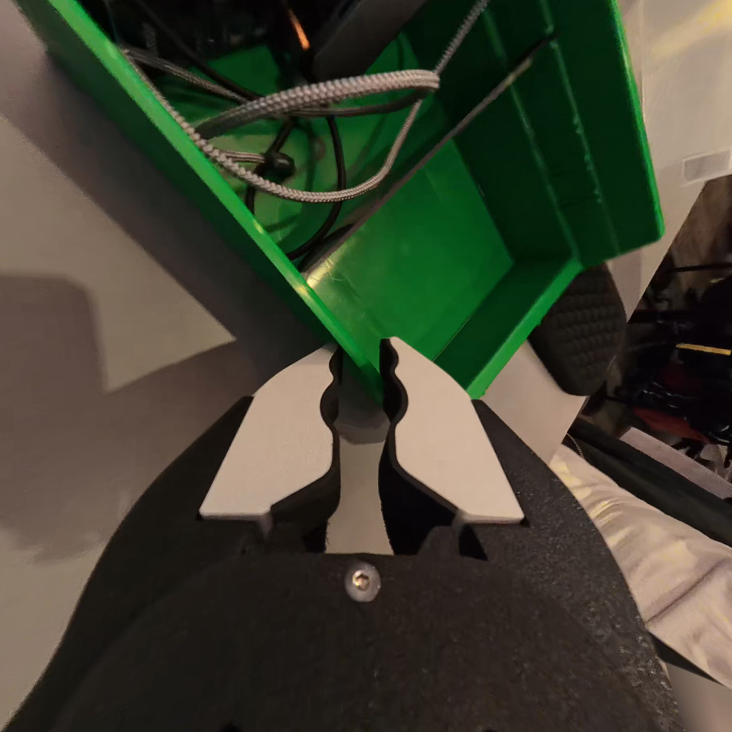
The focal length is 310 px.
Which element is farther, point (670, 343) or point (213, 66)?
point (670, 343)

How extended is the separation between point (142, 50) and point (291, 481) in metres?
0.191

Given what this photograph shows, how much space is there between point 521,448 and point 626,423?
8.404 ft

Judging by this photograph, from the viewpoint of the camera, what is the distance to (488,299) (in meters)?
0.267

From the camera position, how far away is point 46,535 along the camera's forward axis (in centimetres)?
15.8

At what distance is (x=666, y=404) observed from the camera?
168.2 centimetres

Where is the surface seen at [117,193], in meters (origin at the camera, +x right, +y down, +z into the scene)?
(-0.122, -0.085, 0.152)

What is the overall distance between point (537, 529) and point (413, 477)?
26 mm

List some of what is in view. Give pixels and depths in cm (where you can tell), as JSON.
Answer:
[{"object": "green plastic bin", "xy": [190, 154], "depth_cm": 8.8}, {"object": "grey braided cable", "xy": [317, 95]}]

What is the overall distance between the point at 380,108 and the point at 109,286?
164 mm

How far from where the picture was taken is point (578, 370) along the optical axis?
33.7 centimetres

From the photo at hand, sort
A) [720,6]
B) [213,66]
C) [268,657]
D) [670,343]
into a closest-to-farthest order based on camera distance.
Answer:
[268,657] → [213,66] → [720,6] → [670,343]

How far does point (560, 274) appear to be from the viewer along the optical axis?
9.15 inches

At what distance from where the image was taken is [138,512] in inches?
2.46

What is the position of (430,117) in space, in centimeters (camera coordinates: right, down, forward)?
(4.5, -17.3, 21.4)

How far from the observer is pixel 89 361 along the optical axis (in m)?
0.156

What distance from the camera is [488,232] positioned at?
26.0 centimetres

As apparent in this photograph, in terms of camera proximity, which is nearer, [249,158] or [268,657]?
[268,657]
